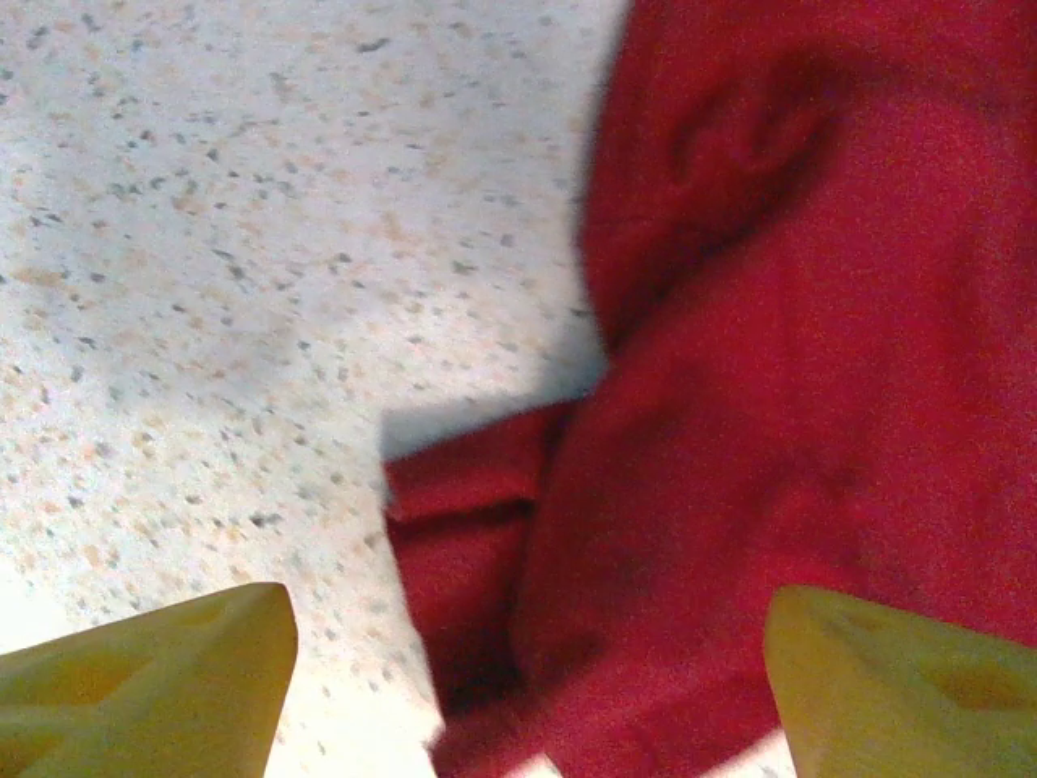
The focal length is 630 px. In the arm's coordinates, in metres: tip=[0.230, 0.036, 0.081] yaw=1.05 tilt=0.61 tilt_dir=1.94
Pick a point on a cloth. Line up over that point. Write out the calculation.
Cloth: pixel (807, 242)
Where the gripper would land: (420, 525)
Offset right in the image ≈ 0.108 m
Offset up in the image ≈ 0.075 m
Image right, in the arm's axes = (cos(yaw), sin(yaw)) = (cos(1.05), sin(1.05)) = (0.498, 0.867)
Image up, in the arm's axes = (-sin(yaw), cos(yaw)) = (-0.867, 0.498)
Move = offset right × image right + offset up × image up = 0.108 × (0.498, 0.867) + 0.075 × (-0.867, 0.498) = (-0.011, 0.131) m
New position = tip + move = (0.230, 0.036) + (-0.011, 0.131) = (0.219, 0.167) m
Length of the move = √((-0.011)² + 0.131²) = 0.131 m
Lined up to begin with (within 0.02 m)? 0.131 ≥ 0.02, so no
